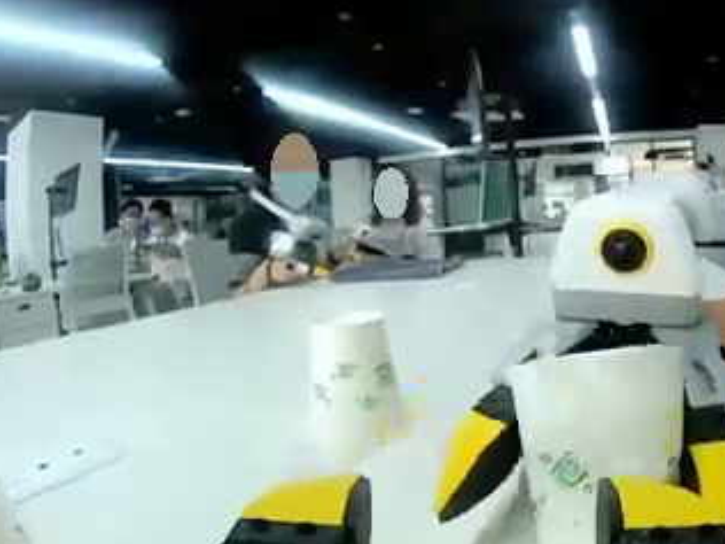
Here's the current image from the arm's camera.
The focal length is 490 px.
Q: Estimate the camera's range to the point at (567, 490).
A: 13.8 cm
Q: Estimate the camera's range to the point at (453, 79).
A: 447.4 cm
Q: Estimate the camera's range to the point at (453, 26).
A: 351.8 cm
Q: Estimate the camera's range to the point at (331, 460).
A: 29.6 cm
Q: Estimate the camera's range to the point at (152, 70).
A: 385.0 cm
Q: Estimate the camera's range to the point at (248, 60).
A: 396.8 cm
